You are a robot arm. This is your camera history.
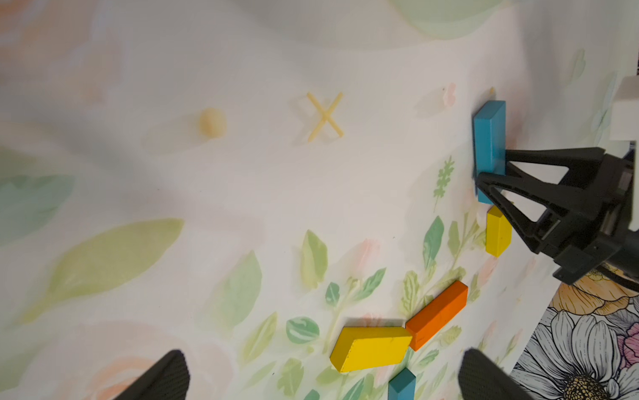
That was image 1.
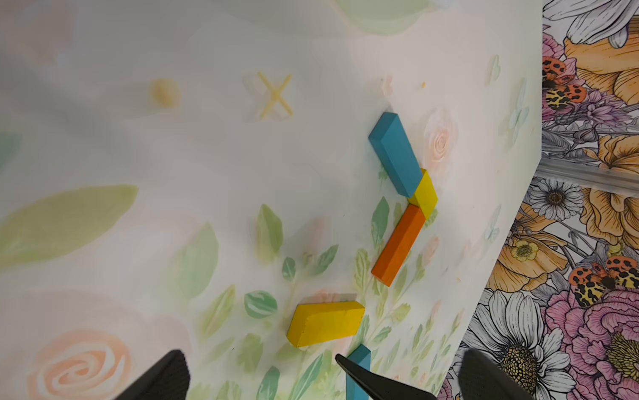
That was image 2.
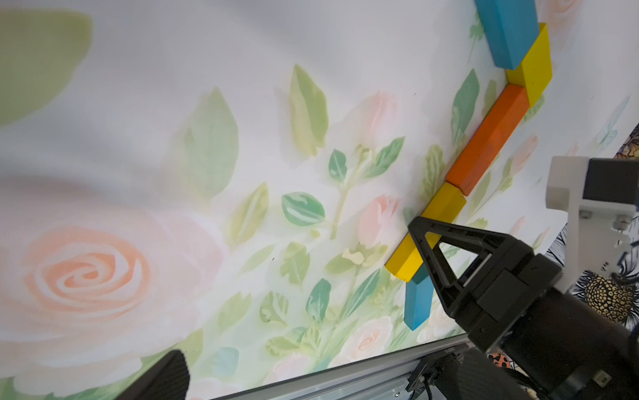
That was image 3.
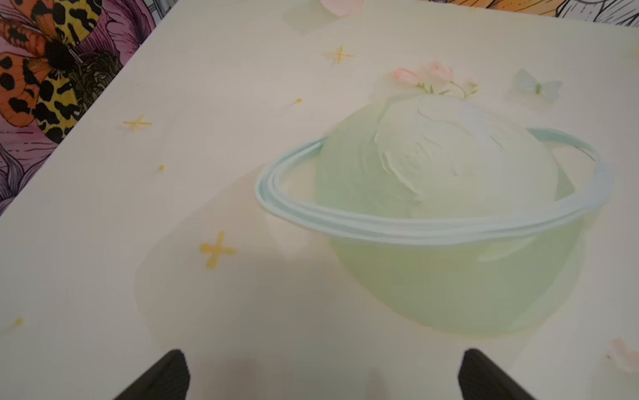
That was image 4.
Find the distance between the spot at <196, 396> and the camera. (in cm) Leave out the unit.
15.4
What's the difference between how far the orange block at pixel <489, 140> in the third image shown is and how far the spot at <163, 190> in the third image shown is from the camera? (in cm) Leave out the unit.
10.2
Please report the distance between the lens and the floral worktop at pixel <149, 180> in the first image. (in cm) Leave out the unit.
12.3
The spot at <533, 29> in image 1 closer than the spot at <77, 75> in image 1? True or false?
false
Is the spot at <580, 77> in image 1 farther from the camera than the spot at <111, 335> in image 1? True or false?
true
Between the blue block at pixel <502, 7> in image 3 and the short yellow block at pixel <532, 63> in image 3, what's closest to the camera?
blue block
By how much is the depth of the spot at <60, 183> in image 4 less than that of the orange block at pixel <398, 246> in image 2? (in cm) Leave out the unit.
8.5
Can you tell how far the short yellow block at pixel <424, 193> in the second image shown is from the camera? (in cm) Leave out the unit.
31.7
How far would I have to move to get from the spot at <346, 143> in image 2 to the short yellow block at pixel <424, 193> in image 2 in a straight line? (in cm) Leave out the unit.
13.7
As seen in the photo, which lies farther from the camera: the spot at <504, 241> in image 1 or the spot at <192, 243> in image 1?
spot at <504, 241> in image 1
